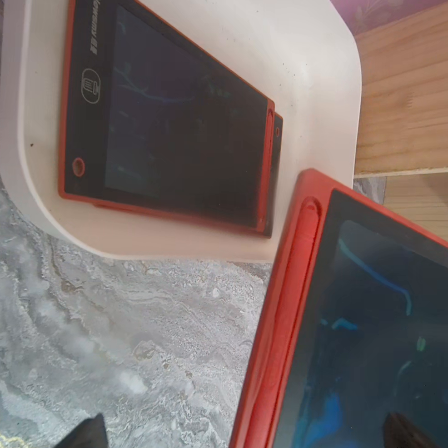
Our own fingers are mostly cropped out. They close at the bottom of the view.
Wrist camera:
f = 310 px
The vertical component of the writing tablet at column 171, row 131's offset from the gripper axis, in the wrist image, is 6.0 cm up.
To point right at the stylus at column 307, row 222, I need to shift 2.4 cm right and 4.6 cm up.
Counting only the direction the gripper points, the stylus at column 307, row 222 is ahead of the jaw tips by 4.8 cm.
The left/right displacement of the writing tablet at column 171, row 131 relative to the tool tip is 6.2 cm left.
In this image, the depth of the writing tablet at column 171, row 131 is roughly 25.9 cm.
